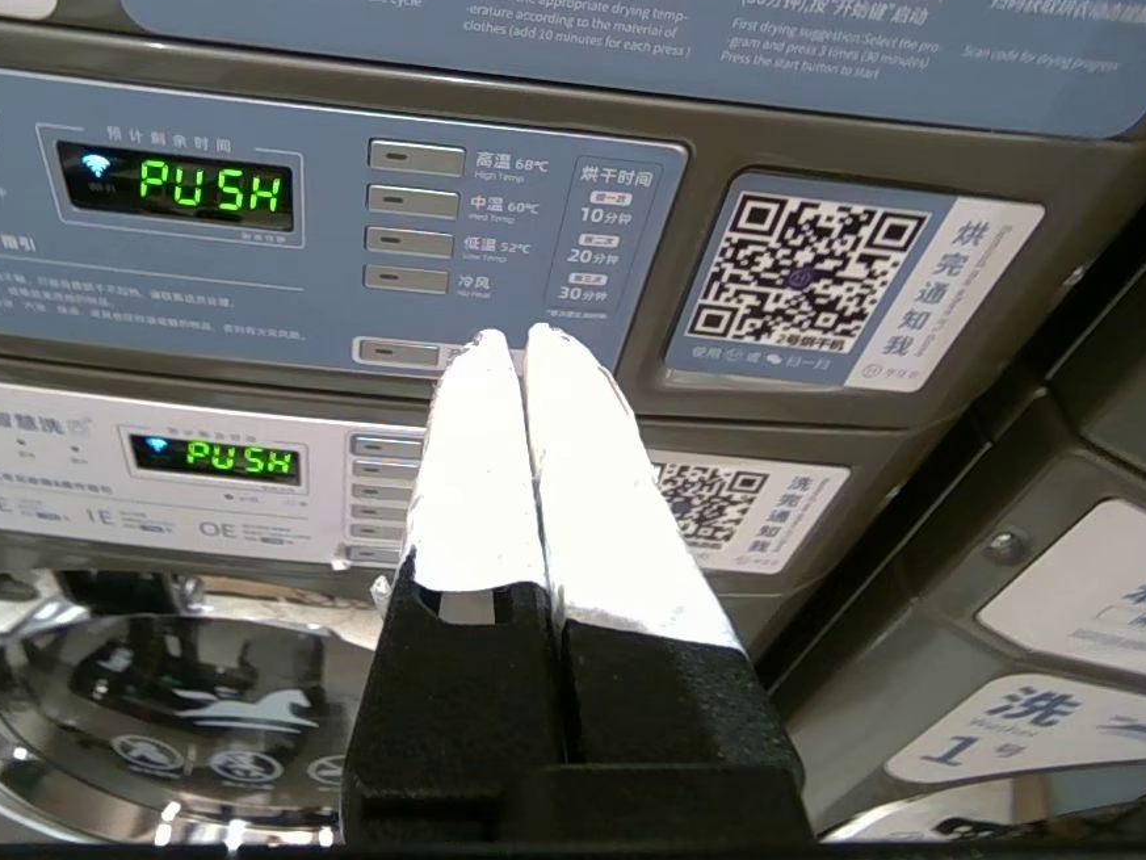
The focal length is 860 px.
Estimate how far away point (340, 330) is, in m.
0.298
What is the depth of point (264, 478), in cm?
36.8
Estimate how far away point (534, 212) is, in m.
0.262
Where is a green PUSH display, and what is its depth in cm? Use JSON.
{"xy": [208, 187], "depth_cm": 26.0}
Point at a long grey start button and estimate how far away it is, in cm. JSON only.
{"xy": [401, 353], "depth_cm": 30.7}
